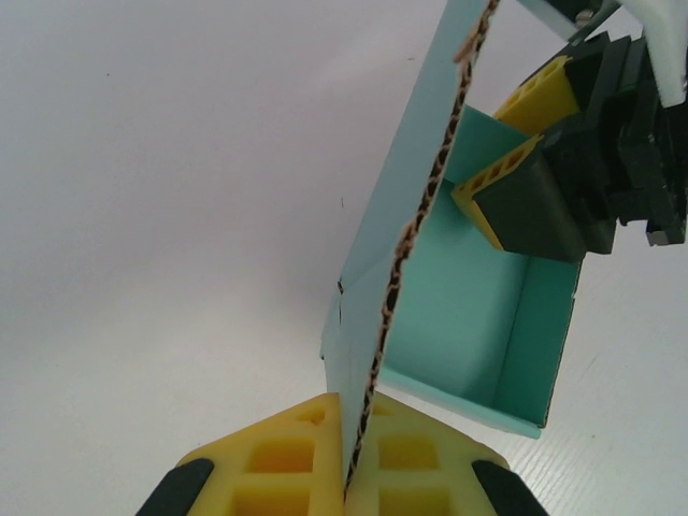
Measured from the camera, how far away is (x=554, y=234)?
0.638 feet

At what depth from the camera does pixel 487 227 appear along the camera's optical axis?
21.8 centimetres

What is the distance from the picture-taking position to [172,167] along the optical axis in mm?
293

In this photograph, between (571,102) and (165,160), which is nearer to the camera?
(571,102)

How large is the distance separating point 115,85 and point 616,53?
31.1cm

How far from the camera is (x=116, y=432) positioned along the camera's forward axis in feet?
0.781

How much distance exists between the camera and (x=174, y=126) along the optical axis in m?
0.303

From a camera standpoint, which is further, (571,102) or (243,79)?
(243,79)

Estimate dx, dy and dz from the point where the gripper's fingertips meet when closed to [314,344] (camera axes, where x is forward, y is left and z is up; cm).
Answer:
(17.9, 1.9, -2.1)

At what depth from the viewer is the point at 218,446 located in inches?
2.71

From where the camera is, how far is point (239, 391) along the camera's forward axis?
0.840 feet

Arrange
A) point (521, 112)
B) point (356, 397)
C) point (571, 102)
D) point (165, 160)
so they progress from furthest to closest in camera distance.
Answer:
1. point (165, 160)
2. point (521, 112)
3. point (571, 102)
4. point (356, 397)

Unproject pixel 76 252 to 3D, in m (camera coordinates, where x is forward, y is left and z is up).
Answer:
(0.264, 0.167, 0.004)

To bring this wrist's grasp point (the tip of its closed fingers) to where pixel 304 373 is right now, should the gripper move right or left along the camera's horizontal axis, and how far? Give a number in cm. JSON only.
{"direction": "left", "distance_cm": 2.4}

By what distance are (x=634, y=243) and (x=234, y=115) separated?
0.333 m

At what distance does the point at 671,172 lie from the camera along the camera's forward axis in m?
0.160

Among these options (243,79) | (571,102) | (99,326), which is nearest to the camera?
(571,102)

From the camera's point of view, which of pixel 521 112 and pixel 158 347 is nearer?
pixel 521 112

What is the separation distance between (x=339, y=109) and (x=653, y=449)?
0.334 metres

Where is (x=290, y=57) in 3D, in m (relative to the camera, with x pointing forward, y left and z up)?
(0.339, 0.040, 0.162)

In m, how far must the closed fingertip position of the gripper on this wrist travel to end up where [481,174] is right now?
0.161

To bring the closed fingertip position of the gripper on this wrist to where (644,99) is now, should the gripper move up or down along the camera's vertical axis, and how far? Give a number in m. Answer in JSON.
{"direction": "up", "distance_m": 0.094}

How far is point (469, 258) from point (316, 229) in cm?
10.5

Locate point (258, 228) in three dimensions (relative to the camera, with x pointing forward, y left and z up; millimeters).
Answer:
(290, 56, 20)

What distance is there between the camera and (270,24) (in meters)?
0.346

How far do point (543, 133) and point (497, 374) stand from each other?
14.2cm
